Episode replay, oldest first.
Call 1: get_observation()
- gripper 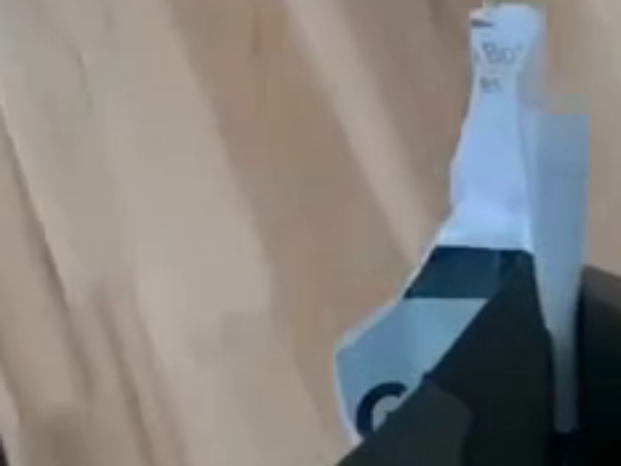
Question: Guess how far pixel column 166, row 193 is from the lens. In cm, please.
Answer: 32.2

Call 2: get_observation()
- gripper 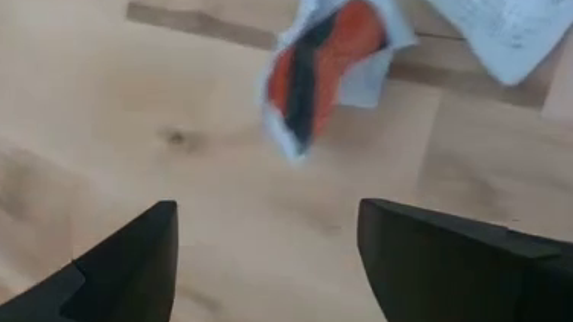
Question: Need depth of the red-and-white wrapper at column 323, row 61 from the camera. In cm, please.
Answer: 17.0

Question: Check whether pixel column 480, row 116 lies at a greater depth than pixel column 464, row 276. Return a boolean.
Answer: True

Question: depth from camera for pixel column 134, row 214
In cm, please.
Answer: 25.0

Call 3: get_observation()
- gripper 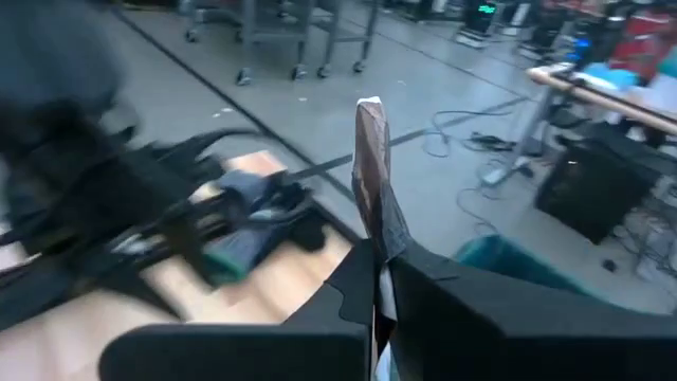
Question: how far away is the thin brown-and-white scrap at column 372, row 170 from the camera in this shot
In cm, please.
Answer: 9.4

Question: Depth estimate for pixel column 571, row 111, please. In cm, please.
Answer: 237.4

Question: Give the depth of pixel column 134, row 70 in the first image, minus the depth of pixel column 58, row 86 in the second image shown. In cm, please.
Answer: 5.6

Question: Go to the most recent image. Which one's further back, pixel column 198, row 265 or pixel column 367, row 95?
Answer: pixel column 367, row 95

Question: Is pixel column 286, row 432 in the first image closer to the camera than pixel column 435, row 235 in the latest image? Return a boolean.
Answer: True

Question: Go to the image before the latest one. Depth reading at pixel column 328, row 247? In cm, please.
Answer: 20.6

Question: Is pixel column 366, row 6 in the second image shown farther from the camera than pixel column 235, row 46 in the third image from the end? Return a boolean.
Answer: False

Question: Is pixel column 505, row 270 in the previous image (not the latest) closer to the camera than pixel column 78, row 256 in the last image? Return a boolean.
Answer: True

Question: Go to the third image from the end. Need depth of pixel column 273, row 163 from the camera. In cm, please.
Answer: 29.9

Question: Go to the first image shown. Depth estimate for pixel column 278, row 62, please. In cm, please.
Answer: 29.8

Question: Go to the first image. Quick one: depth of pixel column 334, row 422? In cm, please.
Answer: 28.6

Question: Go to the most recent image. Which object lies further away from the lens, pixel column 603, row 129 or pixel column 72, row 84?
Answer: pixel column 603, row 129

